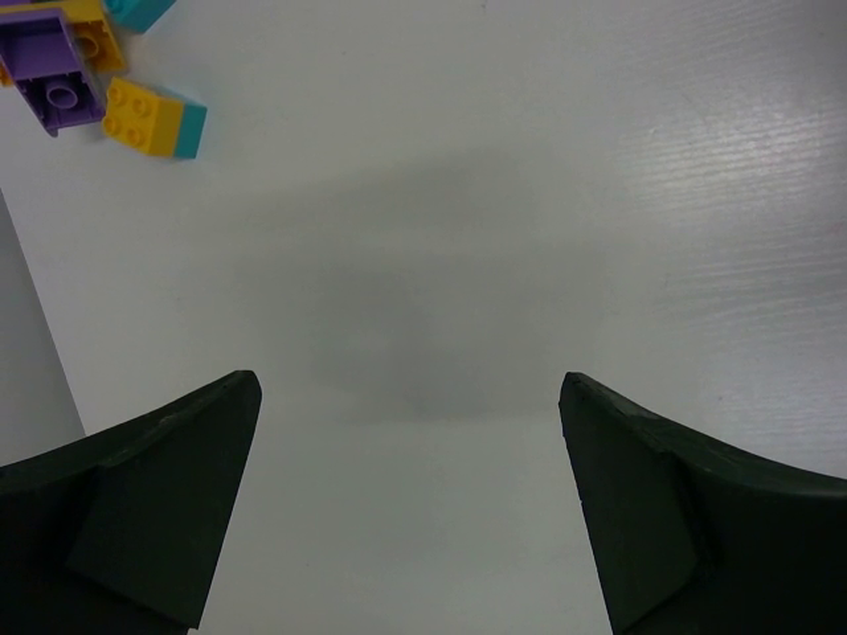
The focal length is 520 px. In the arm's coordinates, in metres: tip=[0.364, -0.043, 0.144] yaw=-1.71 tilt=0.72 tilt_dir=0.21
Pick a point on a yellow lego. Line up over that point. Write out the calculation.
Yellow lego: pixel (142, 119)
Going straight down, the gripper lands at: (493, 300)
Error right in the picture ~ -0.182 m
Error up in the picture ~ 0.097 m
Picture right, in the arm's axes = (cos(yaw), sin(yaw)) = (cos(-1.71), sin(-1.71)) = (-0.139, -0.990)
Picture up, in the arm's axes = (-sin(yaw), cos(yaw)) = (0.990, -0.139)
Move = error right * picture right + error up * picture up = -0.182 * (-0.139, -0.990) + 0.097 * (0.990, -0.139) = (0.121, 0.167) m
Goal = tip + move = (0.364, -0.043) + (0.121, 0.167) = (0.485, 0.124) m
Distance to move = sqrt(0.121**2 + 0.167**2) = 0.206 m
Lined up before moving (within 0.02 m)? 0.206 >= 0.02, so no
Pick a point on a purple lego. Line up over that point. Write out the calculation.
Purple lego: pixel (40, 56)
Going straight down, the gripper lands at: (493, 300)
Error right in the picture ~ -0.213 m
Error up in the picture ~ 0.124 m
Picture right, in the arm's axes = (cos(yaw), sin(yaw)) = (cos(-1.71), sin(-1.71)) = (-0.139, -0.990)
Picture up, in the arm's axes = (-sin(yaw), cos(yaw)) = (0.990, -0.139)
Move = error right * picture right + error up * picture up = -0.213 * (-0.139, -0.990) + 0.124 * (0.990, -0.139) = (0.152, 0.194) m
Goal = tip + move = (0.364, -0.043) + (0.152, 0.194) = (0.516, 0.151) m
Distance to move = sqrt(0.152**2 + 0.194**2) = 0.246 m
Lined up before moving (within 0.02 m)? 0.246 >= 0.02, so no
